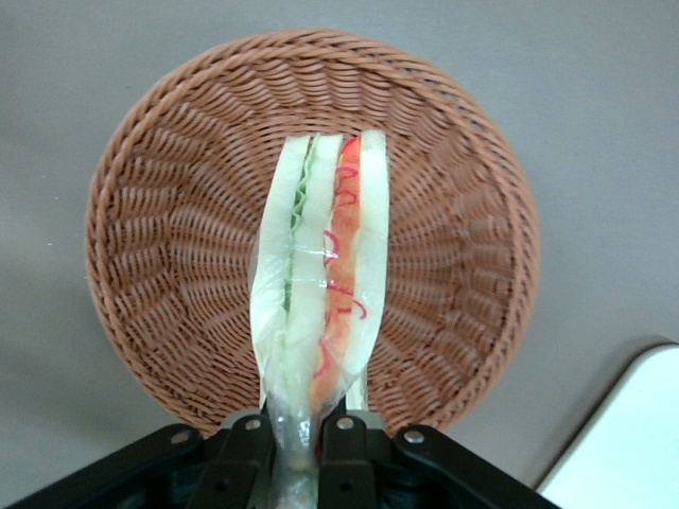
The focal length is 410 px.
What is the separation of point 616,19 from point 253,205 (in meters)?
0.27

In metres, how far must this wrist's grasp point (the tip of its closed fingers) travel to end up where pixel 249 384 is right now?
0.18

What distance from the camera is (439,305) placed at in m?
0.31

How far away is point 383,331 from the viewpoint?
1.034 feet

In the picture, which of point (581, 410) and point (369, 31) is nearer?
point (369, 31)

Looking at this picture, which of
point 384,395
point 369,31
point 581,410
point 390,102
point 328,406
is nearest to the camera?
point 328,406

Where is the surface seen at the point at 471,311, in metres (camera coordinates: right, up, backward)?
(0.092, -0.036, -0.293)

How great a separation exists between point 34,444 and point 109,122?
0.30 m

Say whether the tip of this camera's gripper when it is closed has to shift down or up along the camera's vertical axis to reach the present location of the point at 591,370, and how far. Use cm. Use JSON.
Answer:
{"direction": "down", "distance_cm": 3.9}

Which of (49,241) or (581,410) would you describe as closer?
(49,241)

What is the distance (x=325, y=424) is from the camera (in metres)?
0.12

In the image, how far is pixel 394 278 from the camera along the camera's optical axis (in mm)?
302

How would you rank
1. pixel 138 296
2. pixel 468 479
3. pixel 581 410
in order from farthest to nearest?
pixel 581 410 > pixel 138 296 > pixel 468 479

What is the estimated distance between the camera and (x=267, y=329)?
0.462 ft

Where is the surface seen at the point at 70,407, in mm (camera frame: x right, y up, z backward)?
(-242, -132, -364)

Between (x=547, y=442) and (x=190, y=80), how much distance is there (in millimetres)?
394

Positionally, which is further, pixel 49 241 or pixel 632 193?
pixel 49 241

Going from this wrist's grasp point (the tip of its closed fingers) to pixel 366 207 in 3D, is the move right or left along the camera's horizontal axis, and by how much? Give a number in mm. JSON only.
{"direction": "right", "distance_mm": 22}

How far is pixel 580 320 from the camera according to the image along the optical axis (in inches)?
12.77

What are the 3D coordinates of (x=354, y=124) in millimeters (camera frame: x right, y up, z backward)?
(8, 91, -276)

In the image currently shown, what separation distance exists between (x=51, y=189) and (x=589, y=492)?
1.700 ft

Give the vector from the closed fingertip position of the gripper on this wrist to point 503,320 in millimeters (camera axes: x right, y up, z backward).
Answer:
(117, 13, -104)

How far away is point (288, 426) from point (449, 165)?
0.673 feet

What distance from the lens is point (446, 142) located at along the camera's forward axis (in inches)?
10.10

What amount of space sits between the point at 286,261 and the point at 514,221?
0.512 feet

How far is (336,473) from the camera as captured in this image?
3.51 inches

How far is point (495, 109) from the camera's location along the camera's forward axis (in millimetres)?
283
